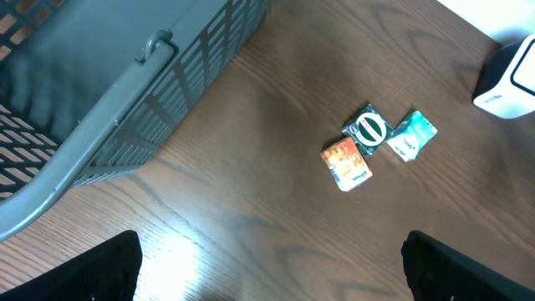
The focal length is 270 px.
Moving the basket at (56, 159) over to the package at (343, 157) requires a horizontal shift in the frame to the right.
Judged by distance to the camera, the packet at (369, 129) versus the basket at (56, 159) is farther.
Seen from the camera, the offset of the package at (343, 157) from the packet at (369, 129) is 5 centimeters left, 5 centimeters down and 2 centimeters back.
